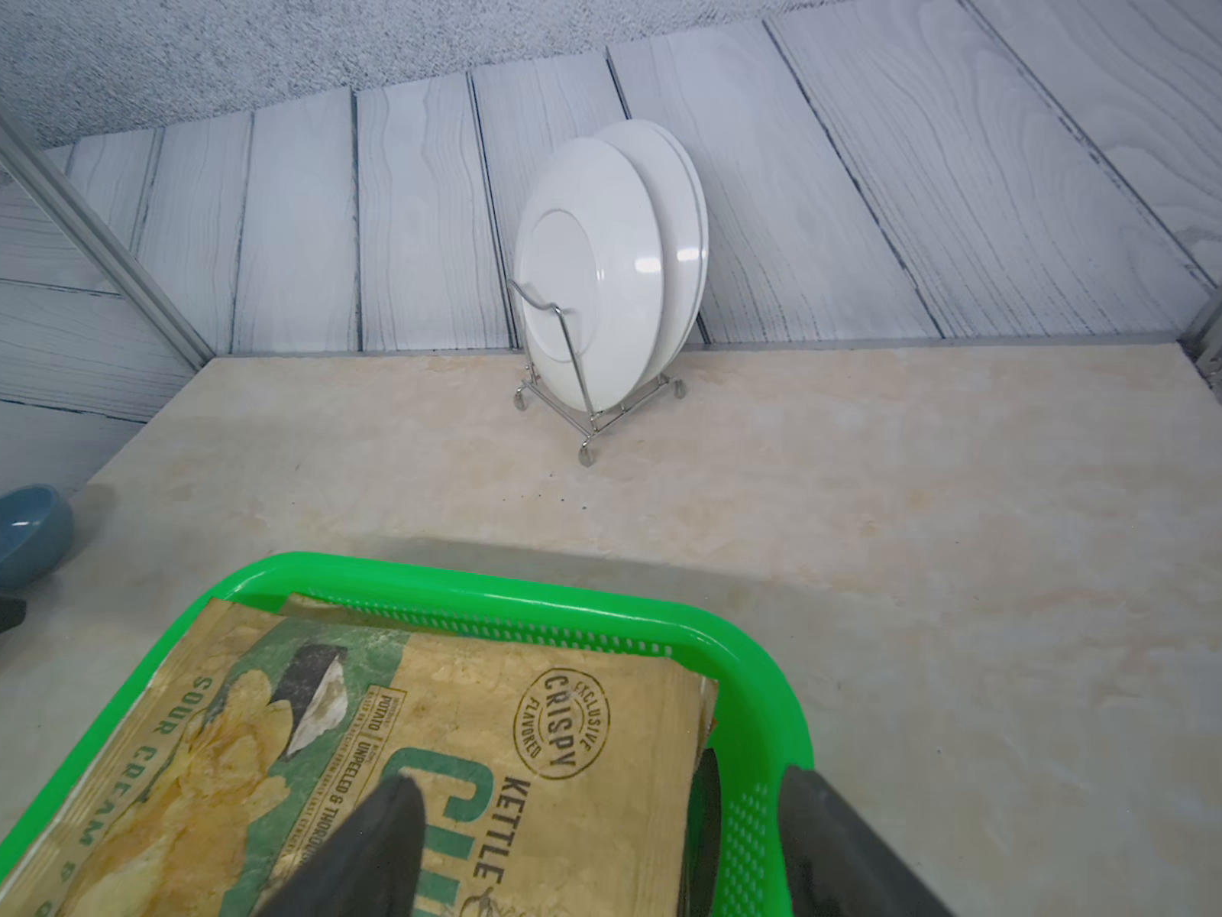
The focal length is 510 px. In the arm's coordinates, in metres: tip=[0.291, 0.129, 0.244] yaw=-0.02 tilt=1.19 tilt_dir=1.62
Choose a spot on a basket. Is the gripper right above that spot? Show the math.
Basket: pixel (513, 595)
Going straight down, the gripper lands at: (668, 882)
Offset right in the picture ~ -0.079 m
Offset up in the picture ~ 0.125 m
Picture right, in the arm's axes = (cos(yaw), sin(yaw)) = (cos(-0.02), sin(-0.02)) = (1.000, -0.020)
Picture up, in the arm's axes = (-sin(yaw), cos(yaw)) = (0.020, 1.000)
Move = offset right * picture right + offset up * picture up = -0.079 * (1.000, -0.020) + 0.125 * (0.020, 1.000) = (-0.076, 0.127) m
New position = tip + move = (0.291, 0.129) + (-0.076, 0.127) = (0.215, 0.256) m
Distance to move = sqrt((-0.076)**2 + 0.127**2) = 0.148 m
Lined up (within 0.02 m)? 0.148 >= 0.02, so no
